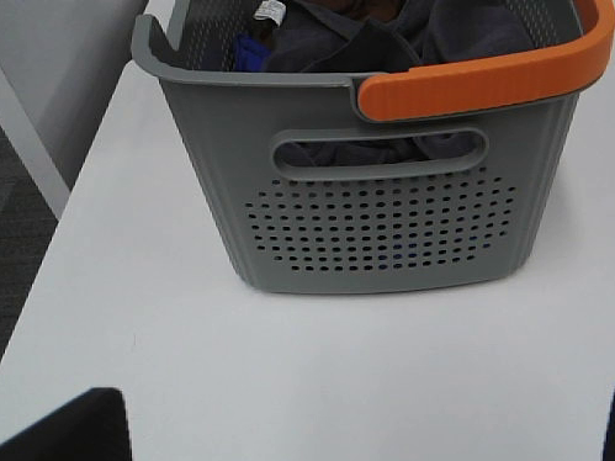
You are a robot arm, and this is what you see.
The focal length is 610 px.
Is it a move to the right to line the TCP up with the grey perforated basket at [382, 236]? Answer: yes
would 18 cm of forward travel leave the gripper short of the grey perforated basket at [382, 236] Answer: yes
